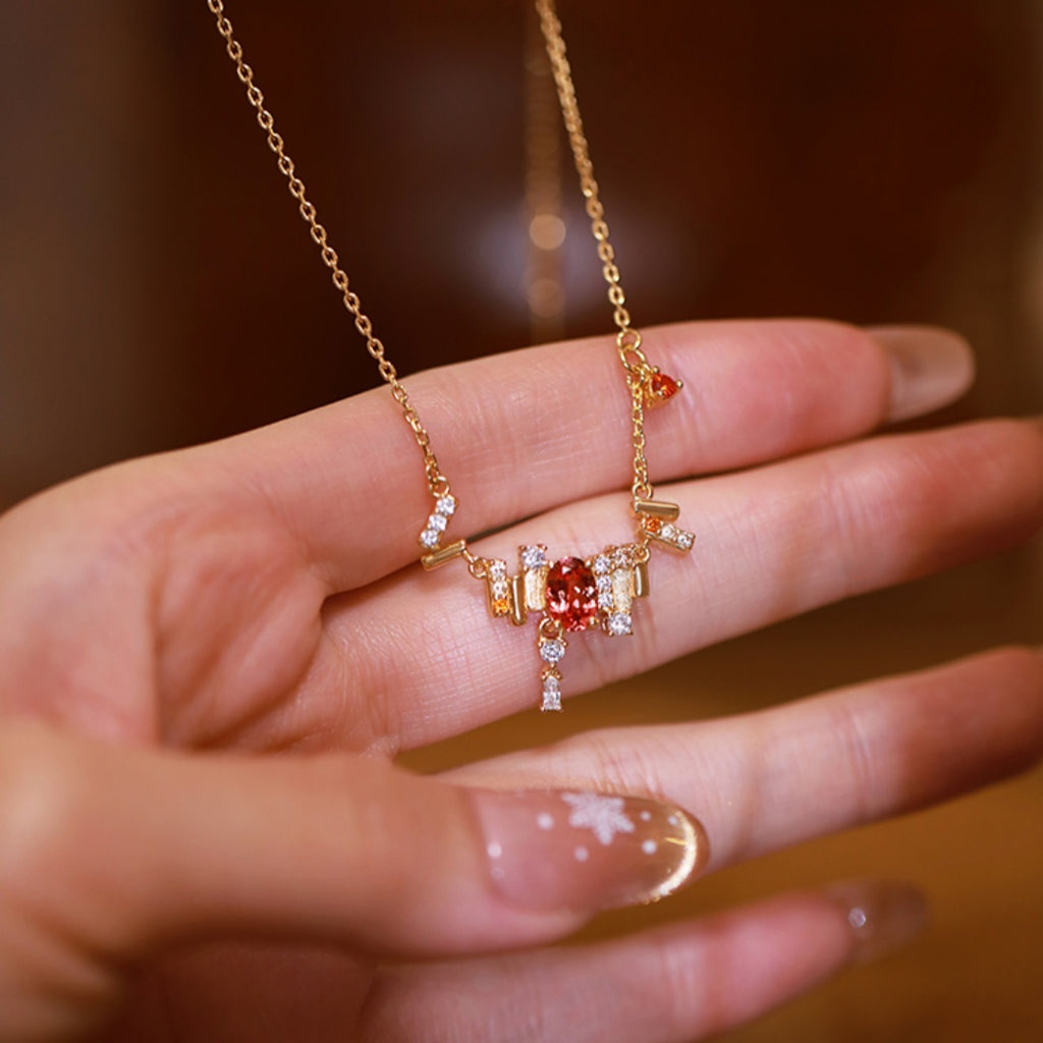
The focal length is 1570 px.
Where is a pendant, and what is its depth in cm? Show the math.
Pixel: (565, 583)
Endpoints: (424, 566), (691, 548)
Apparent size = √((691 − 424)² + (566 − 548)²) = 268 px
Actual size ≈ 2.8 cm
Distance = focal length × actual size / apparent size = 1570 × 2.8 / 268 = 16.4 cm
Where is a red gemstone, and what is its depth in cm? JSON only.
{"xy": [571, 594], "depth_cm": 16.3}
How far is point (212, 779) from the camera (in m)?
0.121
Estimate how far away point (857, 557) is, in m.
0.180
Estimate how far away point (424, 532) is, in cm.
16.0
